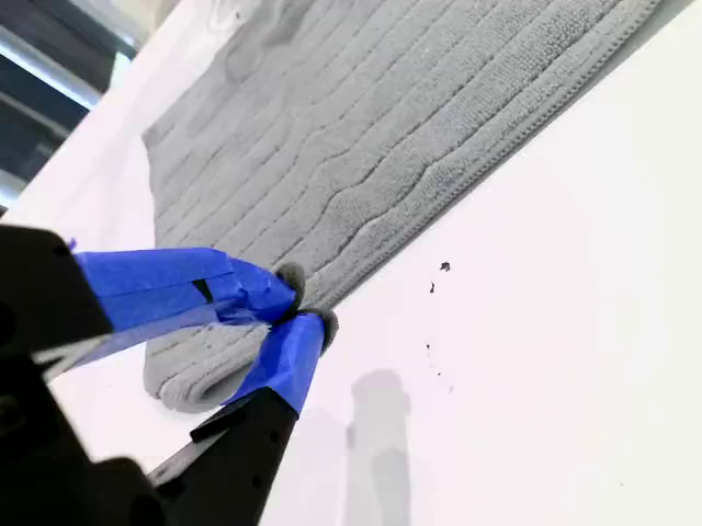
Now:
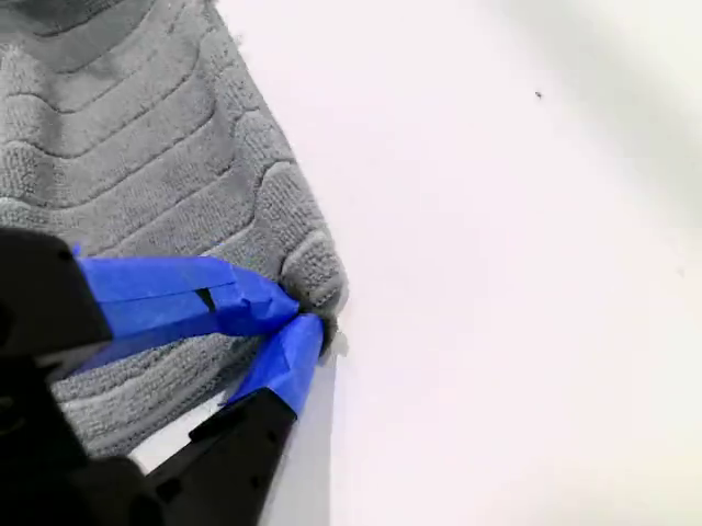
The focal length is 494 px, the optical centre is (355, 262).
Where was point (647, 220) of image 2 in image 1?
out of view
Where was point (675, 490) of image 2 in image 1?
out of view
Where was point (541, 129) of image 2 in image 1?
out of view
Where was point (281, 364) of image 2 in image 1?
on the gripper
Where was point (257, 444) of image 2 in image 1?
on the gripper
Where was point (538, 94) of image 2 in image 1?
out of view
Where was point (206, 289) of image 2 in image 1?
on the gripper
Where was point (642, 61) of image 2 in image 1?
out of view
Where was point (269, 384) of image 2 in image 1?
on the gripper
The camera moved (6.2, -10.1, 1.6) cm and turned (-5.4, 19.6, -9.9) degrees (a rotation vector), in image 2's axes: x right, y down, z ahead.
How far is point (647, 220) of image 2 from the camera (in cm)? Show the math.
In image 1: out of view, so can't triangulate
Depth by eye ~ 13.1 cm
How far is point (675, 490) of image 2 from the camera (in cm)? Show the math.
In image 1: out of view, so can't triangulate
Depth by eye ~ 11.3 cm
